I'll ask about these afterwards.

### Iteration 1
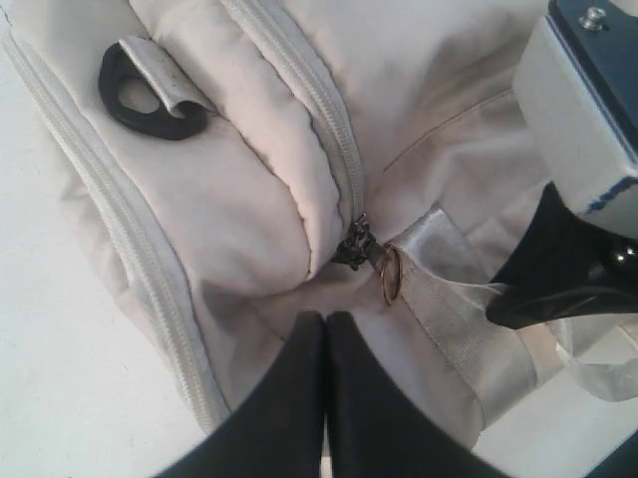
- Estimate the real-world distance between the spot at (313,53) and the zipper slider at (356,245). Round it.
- Roughly 9 cm

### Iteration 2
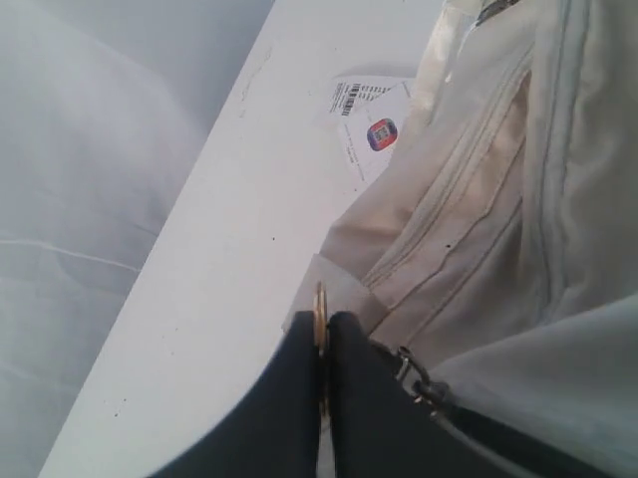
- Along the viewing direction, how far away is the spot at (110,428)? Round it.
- Roughly 47 cm
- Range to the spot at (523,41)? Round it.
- Roughly 23 cm

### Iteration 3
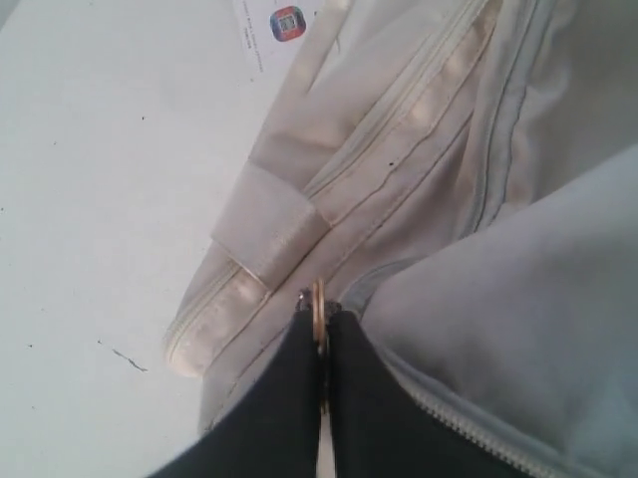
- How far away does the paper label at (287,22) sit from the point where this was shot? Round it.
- Roughly 36 cm
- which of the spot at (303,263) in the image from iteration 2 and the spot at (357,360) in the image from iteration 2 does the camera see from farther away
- The spot at (303,263) in the image from iteration 2
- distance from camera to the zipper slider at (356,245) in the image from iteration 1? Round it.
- Roughly 23 cm
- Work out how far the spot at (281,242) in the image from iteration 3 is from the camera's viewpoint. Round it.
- Roughly 20 cm
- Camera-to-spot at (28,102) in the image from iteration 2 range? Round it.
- Roughly 48 cm
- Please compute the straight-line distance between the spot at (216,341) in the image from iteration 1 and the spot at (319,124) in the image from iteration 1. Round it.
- Roughly 9 cm
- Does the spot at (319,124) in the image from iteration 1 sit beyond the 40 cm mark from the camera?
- No
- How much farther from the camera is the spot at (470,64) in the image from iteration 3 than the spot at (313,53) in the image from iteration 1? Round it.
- 4 cm
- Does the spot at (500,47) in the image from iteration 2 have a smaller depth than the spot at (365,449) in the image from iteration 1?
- No
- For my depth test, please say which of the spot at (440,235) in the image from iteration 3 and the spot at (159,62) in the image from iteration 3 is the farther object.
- The spot at (159,62) in the image from iteration 3
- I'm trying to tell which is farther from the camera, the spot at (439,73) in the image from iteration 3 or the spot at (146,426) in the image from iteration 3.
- The spot at (146,426) in the image from iteration 3
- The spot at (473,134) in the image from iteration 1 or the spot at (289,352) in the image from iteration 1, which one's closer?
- The spot at (289,352) in the image from iteration 1
